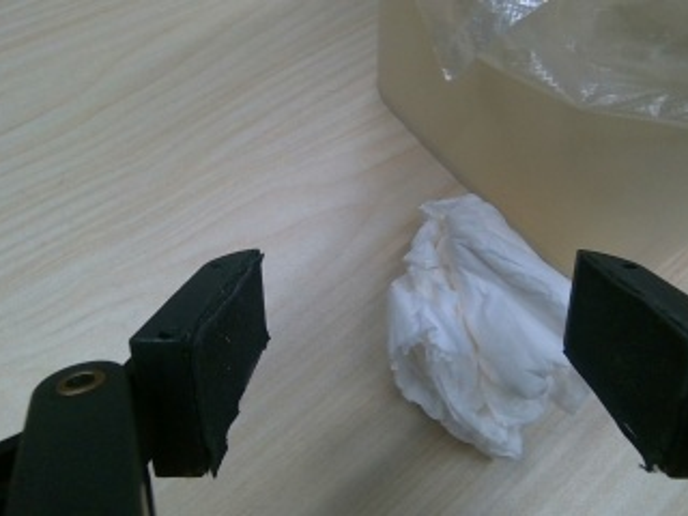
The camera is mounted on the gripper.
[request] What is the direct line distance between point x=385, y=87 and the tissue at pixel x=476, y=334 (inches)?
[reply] roughly 4.7 inches
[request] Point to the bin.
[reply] x=568, y=162
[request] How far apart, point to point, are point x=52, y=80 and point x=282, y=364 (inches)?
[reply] I get 6.5 inches.
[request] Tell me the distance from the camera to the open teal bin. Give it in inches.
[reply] I don't see the open teal bin anywhere in the frame.
